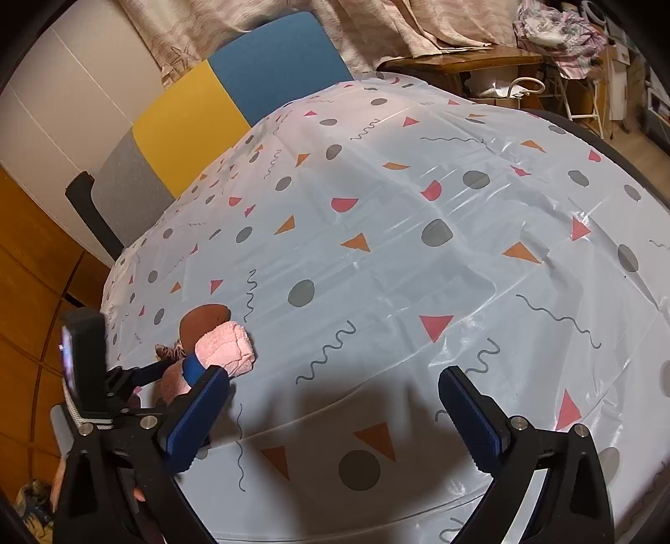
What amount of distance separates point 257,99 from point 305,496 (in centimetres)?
92.4

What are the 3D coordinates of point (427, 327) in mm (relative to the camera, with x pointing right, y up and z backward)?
(71, -26, -184)

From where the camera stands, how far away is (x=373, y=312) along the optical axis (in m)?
0.210

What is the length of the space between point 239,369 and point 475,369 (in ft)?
0.654

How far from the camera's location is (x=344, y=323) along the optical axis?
21.6cm

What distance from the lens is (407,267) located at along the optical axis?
0.706 ft

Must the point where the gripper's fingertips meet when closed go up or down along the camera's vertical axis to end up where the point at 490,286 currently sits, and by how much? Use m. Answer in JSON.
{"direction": "up", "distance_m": 0.041}

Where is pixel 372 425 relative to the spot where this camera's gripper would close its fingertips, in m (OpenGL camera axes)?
(0.026, -0.058, -0.035)

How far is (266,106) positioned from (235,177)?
36.3cm

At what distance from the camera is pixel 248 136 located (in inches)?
23.58

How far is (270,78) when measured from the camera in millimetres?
580

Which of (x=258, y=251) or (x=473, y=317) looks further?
(x=258, y=251)

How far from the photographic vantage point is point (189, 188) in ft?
2.430

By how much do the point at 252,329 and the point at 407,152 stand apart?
0.283 metres

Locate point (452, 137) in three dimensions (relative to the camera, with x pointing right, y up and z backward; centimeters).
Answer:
(16.1, 21.0, -27.4)

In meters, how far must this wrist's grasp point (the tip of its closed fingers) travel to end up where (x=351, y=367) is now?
0.070

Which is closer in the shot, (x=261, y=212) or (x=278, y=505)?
(x=278, y=505)

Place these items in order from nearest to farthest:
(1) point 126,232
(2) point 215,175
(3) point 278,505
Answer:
1. (3) point 278,505
2. (2) point 215,175
3. (1) point 126,232

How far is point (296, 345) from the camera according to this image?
0.226 meters

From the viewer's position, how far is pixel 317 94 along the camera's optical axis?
1.636 ft

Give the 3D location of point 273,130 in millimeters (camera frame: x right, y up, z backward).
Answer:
(-127, 347, -463)

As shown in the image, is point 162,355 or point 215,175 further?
point 215,175

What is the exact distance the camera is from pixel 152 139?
0.616 m

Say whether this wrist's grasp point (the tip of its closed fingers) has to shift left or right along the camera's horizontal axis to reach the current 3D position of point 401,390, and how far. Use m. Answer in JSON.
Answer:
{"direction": "right", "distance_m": 0.047}

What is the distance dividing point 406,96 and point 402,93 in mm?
35

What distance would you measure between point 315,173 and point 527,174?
278mm

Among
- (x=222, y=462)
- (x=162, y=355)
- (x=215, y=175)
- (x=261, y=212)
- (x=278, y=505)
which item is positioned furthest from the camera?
(x=215, y=175)
